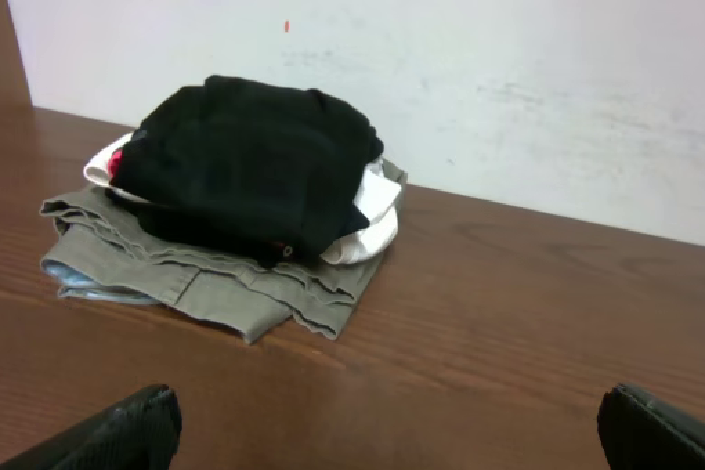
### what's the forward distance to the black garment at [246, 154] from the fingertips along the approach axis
274 mm.

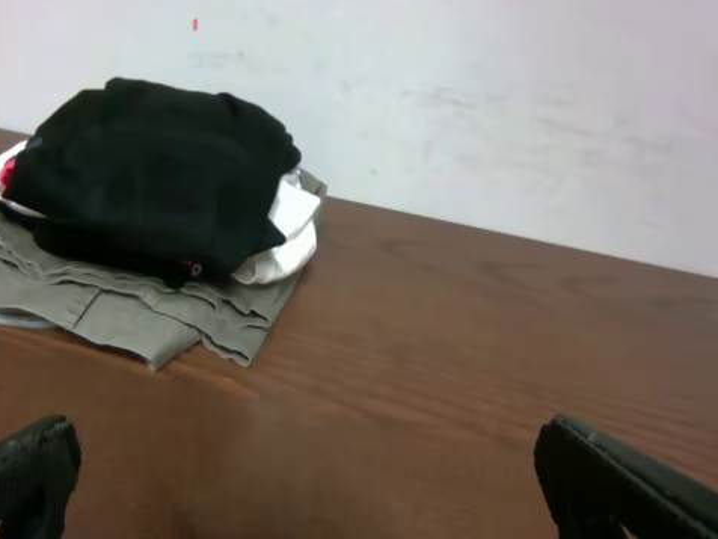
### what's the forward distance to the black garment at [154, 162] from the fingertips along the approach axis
276 mm.

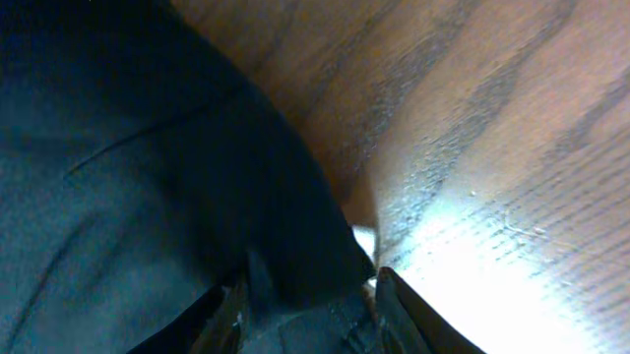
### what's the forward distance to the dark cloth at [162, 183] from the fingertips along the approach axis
11 mm.

